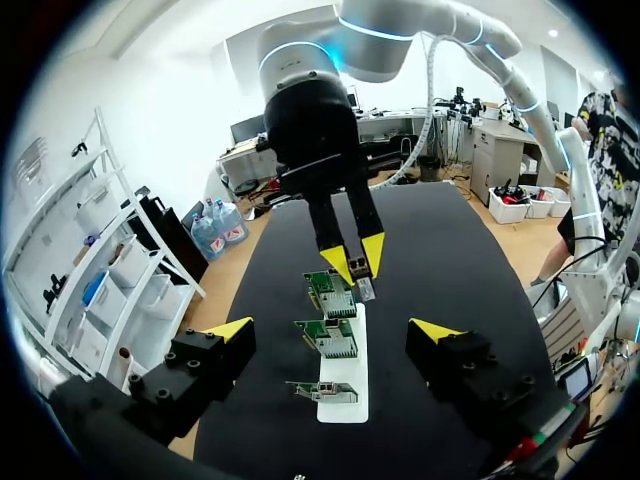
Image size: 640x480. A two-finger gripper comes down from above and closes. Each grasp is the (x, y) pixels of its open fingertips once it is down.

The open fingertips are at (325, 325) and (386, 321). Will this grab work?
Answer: No

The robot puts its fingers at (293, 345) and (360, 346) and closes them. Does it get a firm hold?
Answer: No

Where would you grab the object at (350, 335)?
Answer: [[297, 334], [356, 329]]

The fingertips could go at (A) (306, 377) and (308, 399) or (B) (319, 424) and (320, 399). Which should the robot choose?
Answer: A

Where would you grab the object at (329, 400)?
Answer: [[321, 376], [321, 406]]

